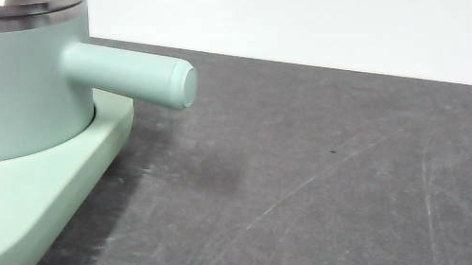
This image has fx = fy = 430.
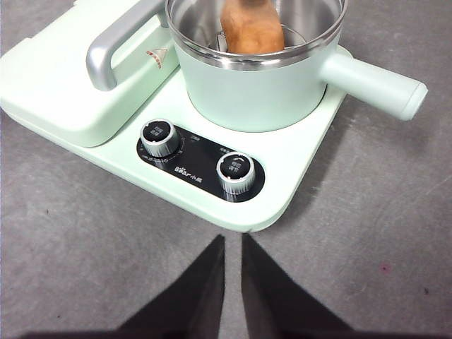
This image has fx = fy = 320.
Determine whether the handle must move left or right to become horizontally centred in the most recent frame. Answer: left
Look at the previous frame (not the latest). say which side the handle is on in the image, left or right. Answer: left
